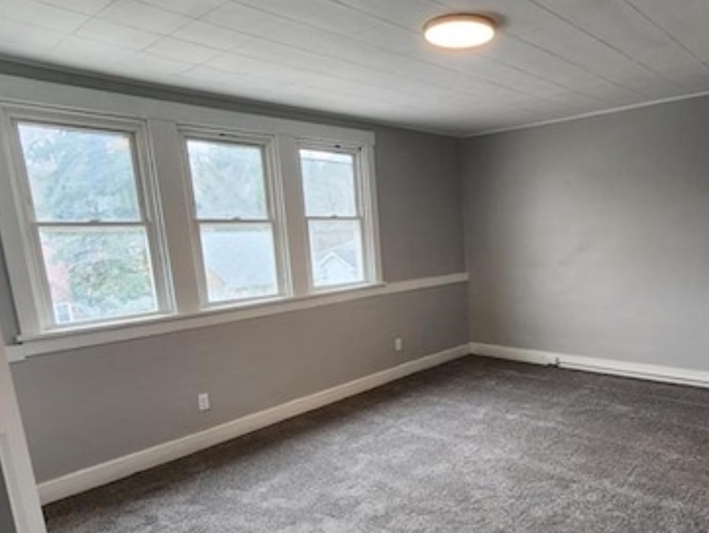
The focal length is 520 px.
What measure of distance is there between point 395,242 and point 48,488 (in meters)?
3.22

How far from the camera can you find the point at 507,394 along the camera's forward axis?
4.26 m

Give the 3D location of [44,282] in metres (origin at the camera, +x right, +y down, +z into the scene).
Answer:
(-1.67, 0.13, 3.36)

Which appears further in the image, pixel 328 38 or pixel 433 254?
pixel 433 254

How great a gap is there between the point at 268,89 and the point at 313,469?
2501 mm

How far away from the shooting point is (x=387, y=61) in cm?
316

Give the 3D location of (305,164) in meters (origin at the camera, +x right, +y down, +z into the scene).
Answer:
(-0.33, -0.80, 4.59)

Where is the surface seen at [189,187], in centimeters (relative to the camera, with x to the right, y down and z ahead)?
(-103, -48, 387)

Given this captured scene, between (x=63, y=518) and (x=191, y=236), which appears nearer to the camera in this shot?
(x=63, y=518)

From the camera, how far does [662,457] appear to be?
273 cm

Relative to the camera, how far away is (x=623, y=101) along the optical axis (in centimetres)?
408

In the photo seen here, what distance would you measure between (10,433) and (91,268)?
1.50 m

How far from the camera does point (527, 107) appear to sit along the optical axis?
14.0ft

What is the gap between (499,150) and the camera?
5311 mm

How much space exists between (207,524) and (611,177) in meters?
4.11

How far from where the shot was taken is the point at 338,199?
189 inches

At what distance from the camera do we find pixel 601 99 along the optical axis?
402 cm

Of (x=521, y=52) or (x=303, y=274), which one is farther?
(x=303, y=274)

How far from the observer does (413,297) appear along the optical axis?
5.25 m

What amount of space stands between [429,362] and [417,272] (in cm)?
97

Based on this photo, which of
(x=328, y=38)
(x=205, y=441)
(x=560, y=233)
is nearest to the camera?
(x=328, y=38)

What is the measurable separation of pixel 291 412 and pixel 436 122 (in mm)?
2883

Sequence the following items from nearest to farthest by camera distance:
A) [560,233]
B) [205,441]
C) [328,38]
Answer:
[328,38], [205,441], [560,233]
